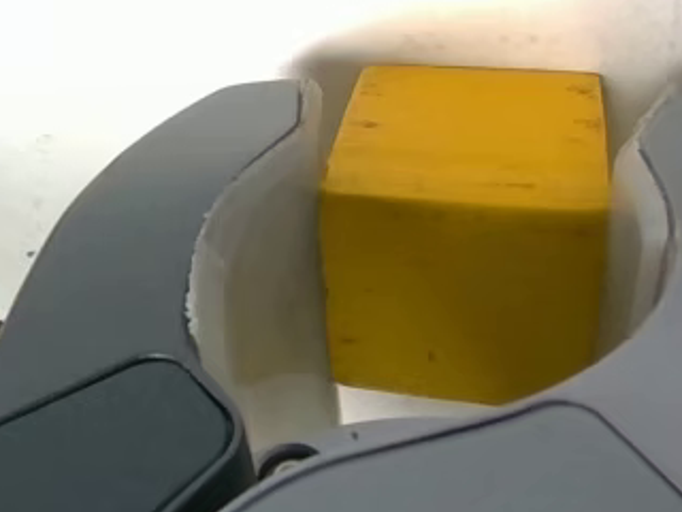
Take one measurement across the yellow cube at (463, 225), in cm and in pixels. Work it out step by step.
Real size ~ 5.4 cm
Edges: (455, 400), (471, 68)
Size in pixels = sqrt((471 - 455)**2 + (400 - 68)**2) = 332 px
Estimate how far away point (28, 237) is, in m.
0.20
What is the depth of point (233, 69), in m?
0.15
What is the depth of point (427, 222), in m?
0.11
